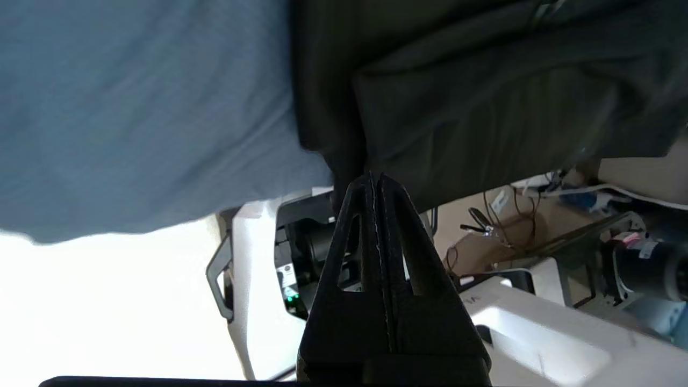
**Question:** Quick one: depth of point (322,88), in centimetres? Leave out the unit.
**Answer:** 26.2

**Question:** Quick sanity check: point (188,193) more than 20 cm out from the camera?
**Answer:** Yep

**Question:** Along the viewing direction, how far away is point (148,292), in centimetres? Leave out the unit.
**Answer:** 78.7

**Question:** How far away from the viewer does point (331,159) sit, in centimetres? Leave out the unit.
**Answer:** 28.3

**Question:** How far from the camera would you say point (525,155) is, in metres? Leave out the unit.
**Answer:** 0.415

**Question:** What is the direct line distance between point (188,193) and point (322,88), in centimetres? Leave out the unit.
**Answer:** 13.6

